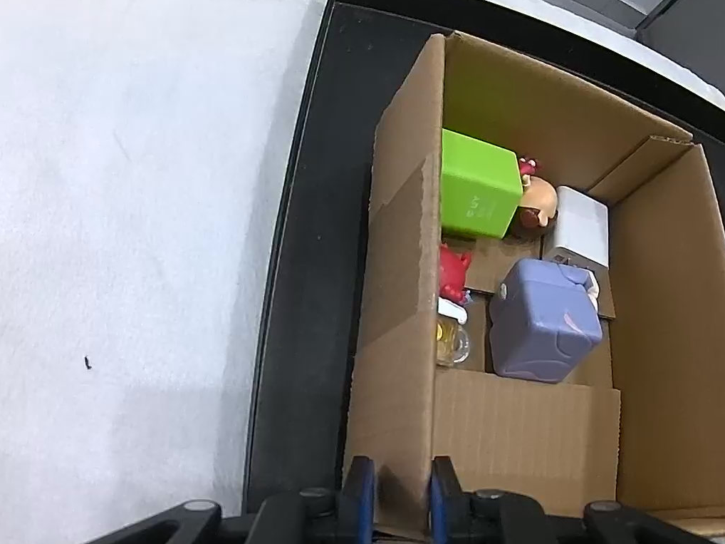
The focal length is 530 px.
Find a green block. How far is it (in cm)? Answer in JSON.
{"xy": [476, 192], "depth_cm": 23.5}
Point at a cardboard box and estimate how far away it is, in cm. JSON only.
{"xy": [402, 296], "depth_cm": 17.6}
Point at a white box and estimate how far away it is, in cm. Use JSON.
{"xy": [583, 224], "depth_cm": 28.5}
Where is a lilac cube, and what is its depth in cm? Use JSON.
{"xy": [544, 324], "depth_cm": 22.6}
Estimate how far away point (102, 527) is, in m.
0.184
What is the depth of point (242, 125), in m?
0.261
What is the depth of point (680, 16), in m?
1.158
